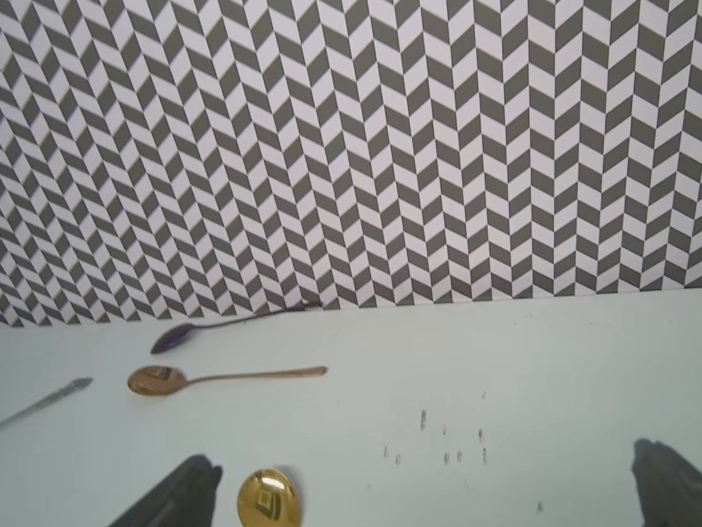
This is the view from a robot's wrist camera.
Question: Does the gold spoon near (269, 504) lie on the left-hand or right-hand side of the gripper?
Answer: Confirmed: left.

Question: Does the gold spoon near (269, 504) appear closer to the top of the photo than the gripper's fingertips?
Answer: No.

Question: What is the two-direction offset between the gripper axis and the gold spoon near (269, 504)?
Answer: You'd move 3.7 inches to the left and 8.9 inches down.

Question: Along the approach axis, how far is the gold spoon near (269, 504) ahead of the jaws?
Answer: About 5.1 inches, forward only.

